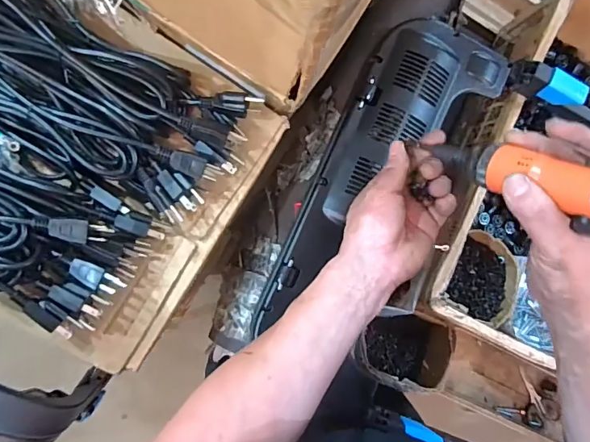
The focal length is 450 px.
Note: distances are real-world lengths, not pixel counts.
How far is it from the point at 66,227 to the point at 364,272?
287 mm

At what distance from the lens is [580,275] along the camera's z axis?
1.087 ft

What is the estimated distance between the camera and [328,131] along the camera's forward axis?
575mm

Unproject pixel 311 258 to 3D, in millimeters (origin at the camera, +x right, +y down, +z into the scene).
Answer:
(20, 43, 524)

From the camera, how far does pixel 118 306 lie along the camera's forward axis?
0.499 metres

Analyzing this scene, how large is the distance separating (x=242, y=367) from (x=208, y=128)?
0.235m

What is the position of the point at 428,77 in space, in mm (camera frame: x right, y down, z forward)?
(161, -173, 541)

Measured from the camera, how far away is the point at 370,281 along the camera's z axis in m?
0.420

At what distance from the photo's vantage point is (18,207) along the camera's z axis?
1.471ft

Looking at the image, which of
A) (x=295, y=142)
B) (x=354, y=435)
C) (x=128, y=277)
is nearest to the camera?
(x=354, y=435)

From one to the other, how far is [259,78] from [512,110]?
14.37 inches

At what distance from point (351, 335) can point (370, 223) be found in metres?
0.107

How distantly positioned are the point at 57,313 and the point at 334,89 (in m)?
0.409

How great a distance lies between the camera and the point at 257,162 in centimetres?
51.0

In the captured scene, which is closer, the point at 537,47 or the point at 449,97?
the point at 449,97

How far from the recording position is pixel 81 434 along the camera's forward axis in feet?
4.512

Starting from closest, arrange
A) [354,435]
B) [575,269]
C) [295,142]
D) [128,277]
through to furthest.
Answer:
[575,269]
[354,435]
[128,277]
[295,142]

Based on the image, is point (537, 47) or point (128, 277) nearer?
point (128, 277)

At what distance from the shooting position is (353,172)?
0.526 meters

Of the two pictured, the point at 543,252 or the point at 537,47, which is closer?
the point at 543,252

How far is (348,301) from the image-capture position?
1.368 feet

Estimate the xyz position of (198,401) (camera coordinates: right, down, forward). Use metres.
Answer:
(-0.084, 0.157, 0.395)

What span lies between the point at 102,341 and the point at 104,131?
0.736ft
